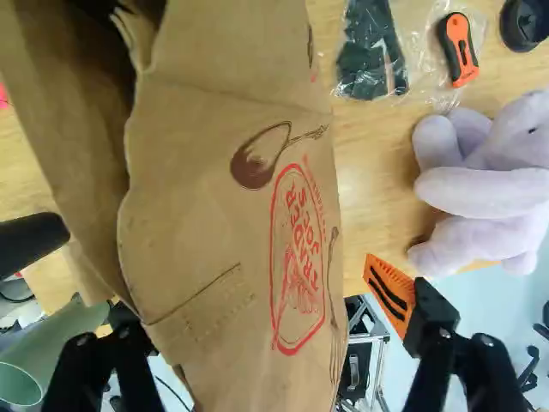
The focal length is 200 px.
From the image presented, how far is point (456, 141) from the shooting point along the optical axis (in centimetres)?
31.1

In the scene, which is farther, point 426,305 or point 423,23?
point 423,23

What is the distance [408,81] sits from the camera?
1.062ft

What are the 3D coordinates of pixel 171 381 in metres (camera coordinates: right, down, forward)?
(-0.805, 1.208, 1.457)

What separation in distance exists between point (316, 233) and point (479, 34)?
16.22 inches

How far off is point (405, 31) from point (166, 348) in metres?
0.461

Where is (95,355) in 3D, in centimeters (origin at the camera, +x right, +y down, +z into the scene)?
(-9.3, 7.0, 9.9)

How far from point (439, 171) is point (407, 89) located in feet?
0.491

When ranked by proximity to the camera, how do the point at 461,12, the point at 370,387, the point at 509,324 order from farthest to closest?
the point at 509,324 > the point at 370,387 > the point at 461,12

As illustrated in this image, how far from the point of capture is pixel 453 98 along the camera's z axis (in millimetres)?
334

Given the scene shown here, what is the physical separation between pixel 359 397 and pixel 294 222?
97.7 centimetres

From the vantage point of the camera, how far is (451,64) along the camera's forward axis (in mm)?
314

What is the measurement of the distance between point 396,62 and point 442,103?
0.345ft

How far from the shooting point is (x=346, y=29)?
0.298 metres

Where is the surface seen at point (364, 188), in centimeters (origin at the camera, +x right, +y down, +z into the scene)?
(15.2, -4.8, 37.5)

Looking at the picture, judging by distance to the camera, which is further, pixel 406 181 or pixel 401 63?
pixel 406 181

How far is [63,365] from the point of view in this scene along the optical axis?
0.289 ft

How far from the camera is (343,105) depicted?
332mm

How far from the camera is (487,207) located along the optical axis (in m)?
0.252

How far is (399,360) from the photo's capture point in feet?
4.901

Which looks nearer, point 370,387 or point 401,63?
point 401,63

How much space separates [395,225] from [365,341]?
494mm

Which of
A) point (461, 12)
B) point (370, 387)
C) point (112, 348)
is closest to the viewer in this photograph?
point (112, 348)
